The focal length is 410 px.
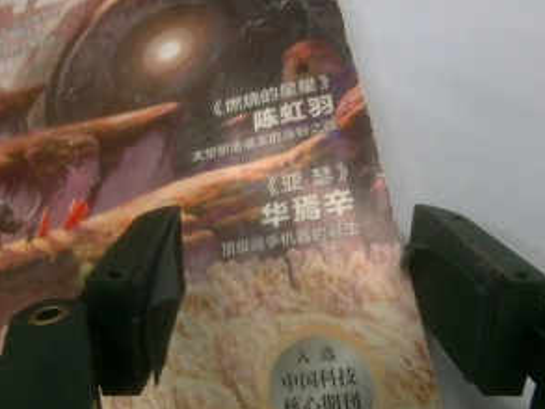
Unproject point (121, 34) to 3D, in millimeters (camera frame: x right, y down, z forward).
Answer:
(-61, -69, 162)

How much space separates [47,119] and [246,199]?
89mm

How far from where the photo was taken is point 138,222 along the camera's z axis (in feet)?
0.28

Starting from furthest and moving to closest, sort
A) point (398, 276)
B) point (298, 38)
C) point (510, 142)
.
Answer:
point (298, 38) → point (510, 142) → point (398, 276)

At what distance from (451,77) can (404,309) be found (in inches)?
3.30

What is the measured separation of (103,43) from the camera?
162 mm

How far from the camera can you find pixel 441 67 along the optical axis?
13.4 cm

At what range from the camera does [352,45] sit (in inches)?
5.71

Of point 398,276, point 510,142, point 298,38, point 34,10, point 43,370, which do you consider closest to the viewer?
point 43,370

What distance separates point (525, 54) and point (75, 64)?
162mm

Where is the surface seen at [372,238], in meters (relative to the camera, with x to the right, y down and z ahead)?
(0.025, 0.009, 0.101)

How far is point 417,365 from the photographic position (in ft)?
0.31

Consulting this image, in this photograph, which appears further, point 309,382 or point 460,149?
point 460,149

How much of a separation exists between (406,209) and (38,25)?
0.17 metres

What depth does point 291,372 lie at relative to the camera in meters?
0.10

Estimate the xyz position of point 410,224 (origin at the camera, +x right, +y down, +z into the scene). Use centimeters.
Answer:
(3.8, 0.5, 11.5)

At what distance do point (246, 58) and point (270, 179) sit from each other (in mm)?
50

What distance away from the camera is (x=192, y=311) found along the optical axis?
0.10 metres

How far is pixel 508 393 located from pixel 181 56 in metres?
0.14

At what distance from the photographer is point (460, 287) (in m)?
0.07

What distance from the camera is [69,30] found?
0.556ft

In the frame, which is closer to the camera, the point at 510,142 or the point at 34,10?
the point at 510,142
